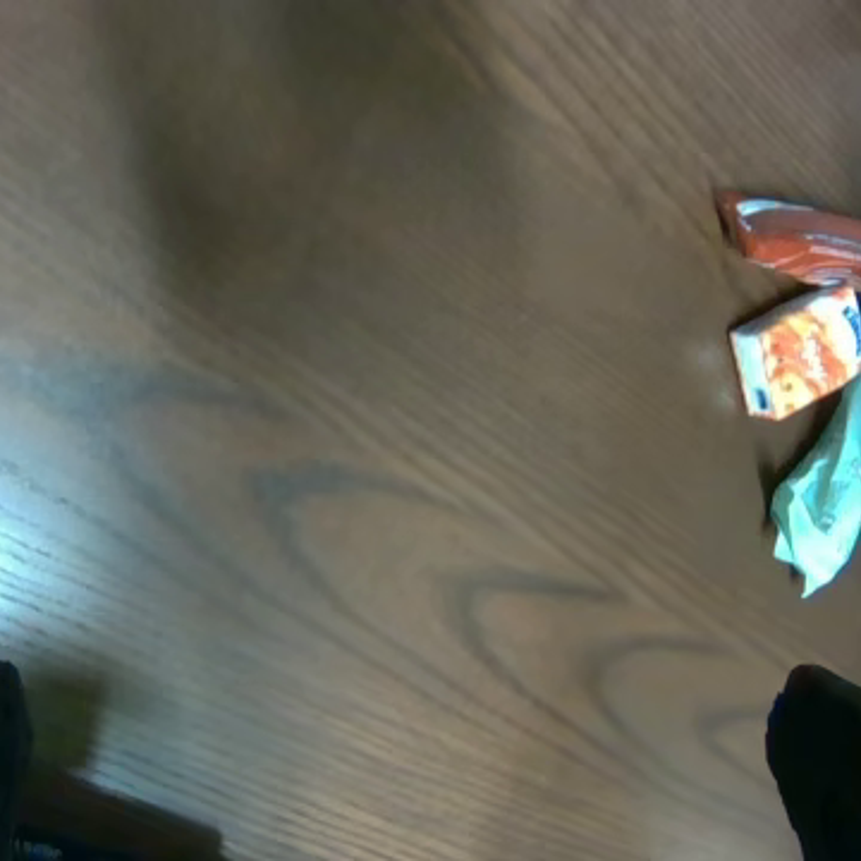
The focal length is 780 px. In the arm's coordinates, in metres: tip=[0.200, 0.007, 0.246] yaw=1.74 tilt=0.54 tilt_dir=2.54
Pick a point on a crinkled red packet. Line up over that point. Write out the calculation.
Crinkled red packet: at (831, 249)
Going straight down, the gripper lands at: (162, 465)
Offset right in the picture ≈ 0.344 m
Offset up in the picture ≈ 0.108 m
Picture right, in the arm's axes = (cos(yaw), sin(yaw)) = (cos(1.74), sin(1.74)) = (-0.168, 0.986)
Picture up, in the arm's axes = (-sin(yaw), cos(yaw)) = (-0.986, -0.168)
Move = offset right · picture right + offset up · picture up = 0.344 · (-0.168, 0.986) + 0.108 · (-0.986, -0.168) = (-0.164, 0.321) m
Goal = tip + move = (0.200, 0.007) + (-0.164, 0.321) = (0.036, 0.328) m
Distance to move = √((-0.164)² + 0.321²) = 0.360 m
Already lined up (within 0.02 m)? 0.360 ≥ 0.02, so no
